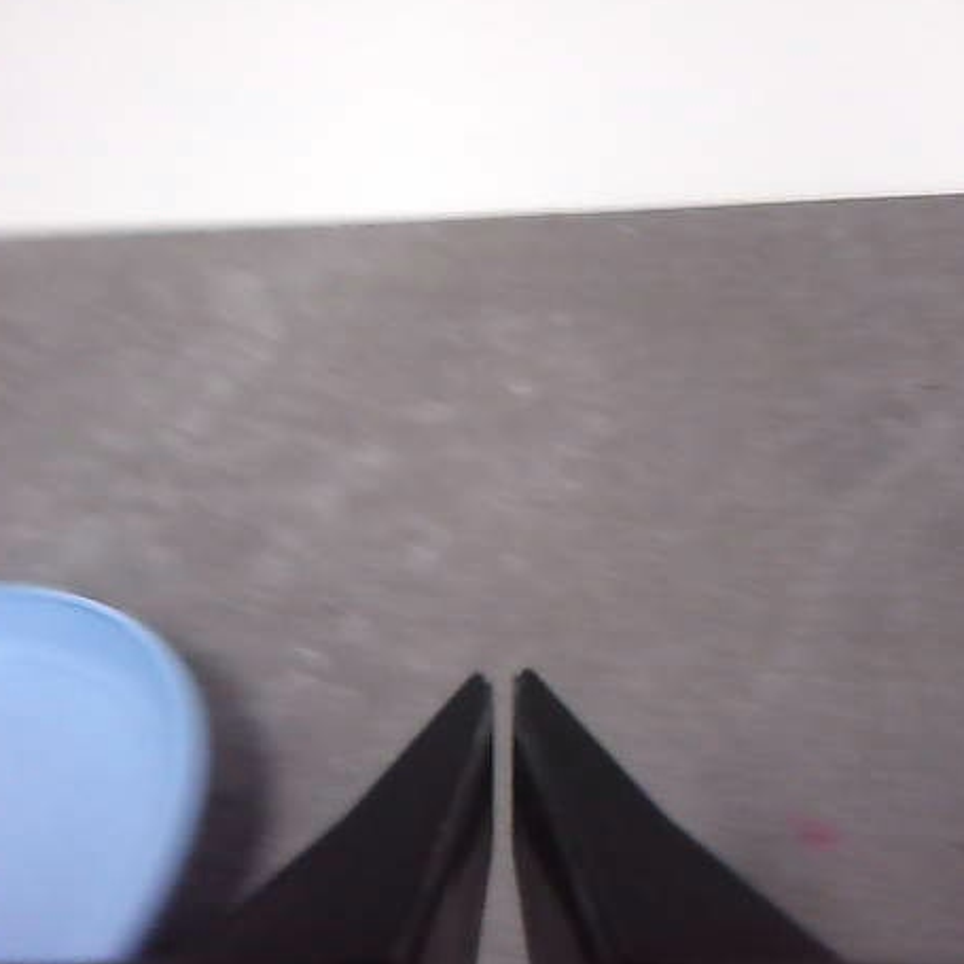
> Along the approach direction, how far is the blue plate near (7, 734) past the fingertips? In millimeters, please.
137mm.
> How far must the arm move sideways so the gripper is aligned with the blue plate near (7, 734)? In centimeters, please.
Left 14.8cm.
